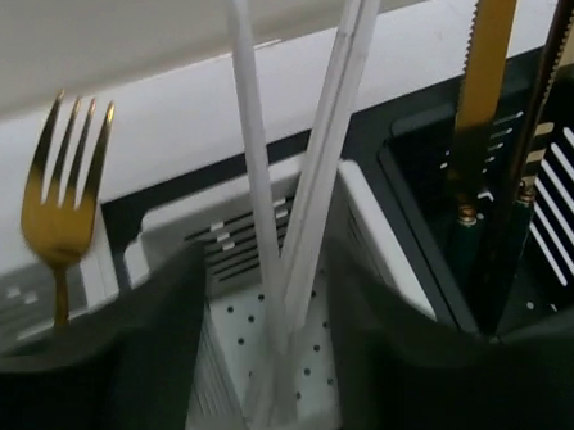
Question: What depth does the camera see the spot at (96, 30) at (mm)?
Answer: 313 mm

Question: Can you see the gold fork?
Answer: Yes

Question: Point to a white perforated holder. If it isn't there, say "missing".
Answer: (378, 226)

